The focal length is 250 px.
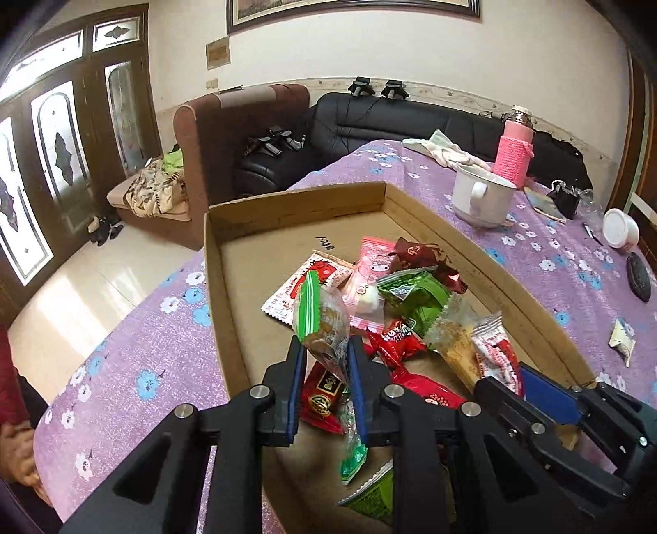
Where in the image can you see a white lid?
(620, 227)

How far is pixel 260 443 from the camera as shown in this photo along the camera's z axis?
62 millimetres

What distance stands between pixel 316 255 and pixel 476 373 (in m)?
0.150

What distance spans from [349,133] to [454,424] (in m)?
1.553

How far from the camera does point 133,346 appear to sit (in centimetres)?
15.0

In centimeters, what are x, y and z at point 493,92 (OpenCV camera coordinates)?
(102.0, -112.4, 97.6)

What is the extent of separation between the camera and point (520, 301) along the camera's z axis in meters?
0.157

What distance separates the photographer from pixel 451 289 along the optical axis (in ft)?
0.550

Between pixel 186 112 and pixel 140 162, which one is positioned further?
pixel 140 162

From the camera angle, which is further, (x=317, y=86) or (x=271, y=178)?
(x=317, y=86)

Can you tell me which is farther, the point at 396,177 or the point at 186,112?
the point at 186,112

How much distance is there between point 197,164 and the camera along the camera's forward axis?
1003 millimetres

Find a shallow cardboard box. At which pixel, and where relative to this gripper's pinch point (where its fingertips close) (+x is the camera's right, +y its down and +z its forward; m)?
(229, 296), offset (-0.076, -0.019, 0.057)

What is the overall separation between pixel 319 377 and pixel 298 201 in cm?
18.2

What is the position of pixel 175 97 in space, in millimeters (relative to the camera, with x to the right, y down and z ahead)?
(-1653, -1948, 1857)

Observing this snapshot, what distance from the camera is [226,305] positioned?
6.88 inches

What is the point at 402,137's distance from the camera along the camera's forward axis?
4.020 ft

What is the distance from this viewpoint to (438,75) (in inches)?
42.44

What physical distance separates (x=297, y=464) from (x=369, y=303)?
109 mm
